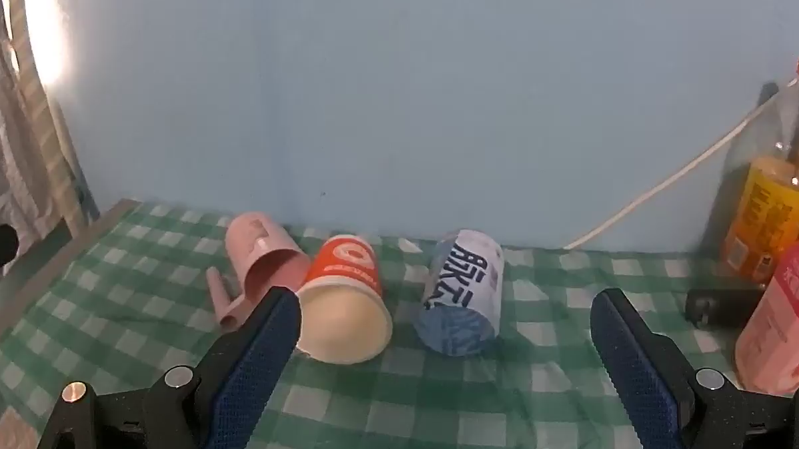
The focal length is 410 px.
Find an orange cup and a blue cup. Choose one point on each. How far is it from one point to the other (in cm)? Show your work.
Orange cup: pixel (344, 300), depth ≈ 30.7 cm
Blue cup: pixel (464, 293), depth ≈ 31.8 cm
Gap in the image plane ≈ 9.4 cm
Depth gap = 31.8 - 30.7 = 1.1 cm
Straight-line distance = √(gap in the image plane² + depth gap²) = √(9.4² + 1.1²) = 9.5 cm
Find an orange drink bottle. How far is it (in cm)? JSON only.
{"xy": [774, 193], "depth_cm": 32.0}
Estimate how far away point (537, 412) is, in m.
0.284
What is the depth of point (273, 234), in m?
0.372
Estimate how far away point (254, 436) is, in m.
0.248
